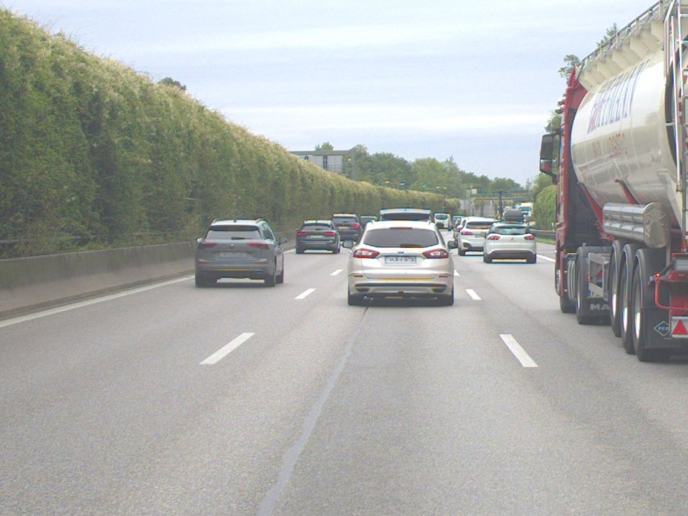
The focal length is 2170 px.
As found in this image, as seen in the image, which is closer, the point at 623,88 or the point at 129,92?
the point at 623,88

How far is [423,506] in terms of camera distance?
11393mm

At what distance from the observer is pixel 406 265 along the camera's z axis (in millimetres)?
35383

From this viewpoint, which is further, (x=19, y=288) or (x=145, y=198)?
(x=145, y=198)

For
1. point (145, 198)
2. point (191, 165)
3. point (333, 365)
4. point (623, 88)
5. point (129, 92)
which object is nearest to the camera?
point (333, 365)

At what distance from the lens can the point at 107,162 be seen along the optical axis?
4388cm

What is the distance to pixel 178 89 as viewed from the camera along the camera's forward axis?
191 ft

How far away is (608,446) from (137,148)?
108ft

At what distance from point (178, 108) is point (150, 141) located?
6005 mm

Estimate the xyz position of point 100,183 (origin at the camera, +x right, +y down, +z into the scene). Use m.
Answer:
(-4.91, -1.49, 43.94)

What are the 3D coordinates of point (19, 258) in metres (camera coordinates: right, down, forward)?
(-4.92, 0.02, 33.11)

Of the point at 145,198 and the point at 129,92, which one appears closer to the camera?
the point at 129,92

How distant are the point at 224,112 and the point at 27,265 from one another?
1436 inches

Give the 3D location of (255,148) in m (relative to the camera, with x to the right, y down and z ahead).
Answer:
(-3.19, -3.93, 78.32)

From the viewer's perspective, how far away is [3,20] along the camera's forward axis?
33400 mm

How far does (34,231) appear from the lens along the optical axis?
3618cm

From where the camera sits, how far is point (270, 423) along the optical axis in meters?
15.8

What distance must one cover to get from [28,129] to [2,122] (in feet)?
3.13

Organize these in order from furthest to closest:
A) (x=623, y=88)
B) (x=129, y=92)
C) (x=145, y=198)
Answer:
(x=145, y=198)
(x=129, y=92)
(x=623, y=88)

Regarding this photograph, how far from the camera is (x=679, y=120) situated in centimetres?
2057

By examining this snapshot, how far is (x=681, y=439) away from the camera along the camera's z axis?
1482 centimetres

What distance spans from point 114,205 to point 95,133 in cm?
483

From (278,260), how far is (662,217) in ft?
77.3
